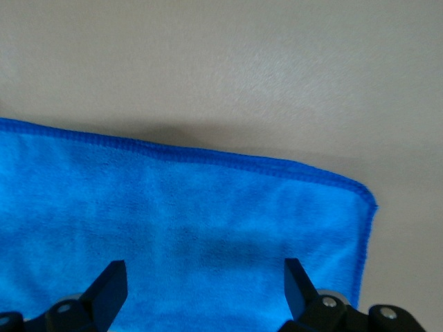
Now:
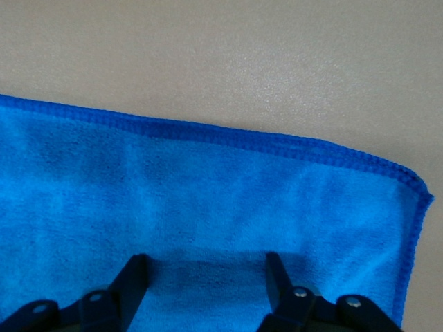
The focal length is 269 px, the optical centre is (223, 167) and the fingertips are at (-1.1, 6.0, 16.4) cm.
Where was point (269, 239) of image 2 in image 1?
[256, 237]
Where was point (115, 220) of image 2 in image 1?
[136, 223]
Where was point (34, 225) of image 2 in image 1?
[73, 226]
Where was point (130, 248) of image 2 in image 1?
[147, 244]
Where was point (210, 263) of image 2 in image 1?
[209, 255]
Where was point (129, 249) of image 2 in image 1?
[147, 245]
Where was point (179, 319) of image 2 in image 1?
[186, 299]
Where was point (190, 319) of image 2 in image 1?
[194, 299]
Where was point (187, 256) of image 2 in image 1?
[192, 250]
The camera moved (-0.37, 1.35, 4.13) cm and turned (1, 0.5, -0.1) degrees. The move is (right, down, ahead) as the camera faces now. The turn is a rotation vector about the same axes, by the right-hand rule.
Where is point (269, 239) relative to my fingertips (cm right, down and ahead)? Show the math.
In image 1: (256, 237)
Lens distortion: small
Corrected for the turn = (256, 237) rotated by (-1, -0.5, 0.1) degrees = (254, 242)
Disparity in x = 254 - 269 = -15 px
Pixels from centre = 254 - 223 = 31 px
Depth = (focal length * move right - pixels from centre * move ahead) / disparity = (269 * (-0.37) - 31 * 4.13) / (-15) = (-99.53 - 128.03) / (-15) = -227.56 / (-15) = 15.2 cm
Right of the camera = (x - centre x) * depth / focal length = (269 - 223) * 15.2 / 269 = 2.6 cm
Down from the camera = (y - centre y) * depth / focal length = (239 - 167) * 15.2 / 269 = 4.1 cm
From the fingertips = (right, down, depth) - fingertips = (2.6, 4.1, 15.2) - (-1.1, 6.0, 16.4) = (3.7, -1.9, -1.2) cm
Between the fingers? no
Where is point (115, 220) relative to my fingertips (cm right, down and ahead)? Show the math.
In image 1: (136, 223)
Lens distortion: small
Corrected for the turn = (136, 223) rotated by (-1, -0.5, 0.1) degrees = (133, 228)
Disparity in x = 133 - 115 = 18 px
Pixels from centre = 133 - 223 = -90 px
Depth = (focal length * move right - pixels from centre * move ahead) / disparity = (269 * (-0.37) - (-90) * 4.13) / 18 = (-99.53 - (-371.7)) / 18 = 272.17 / 18 = 15.1 cm
Right of the camera = (x - centre x) * depth / focal length = (115 - 223) * 15.1 / 269 = -6.1 cm
Down from the camera = (y - centre y) * depth / focal length = (220 - 167) * 15.1 / 269 = 3.0 cm
From the fingertips = (right, down, depth) - fingertips = (-6.1, 3.0, 15.1) - (-1.1, 6.0, 16.4) = (-5.0, -3.0, -1.3) cm
Between the fingers? no
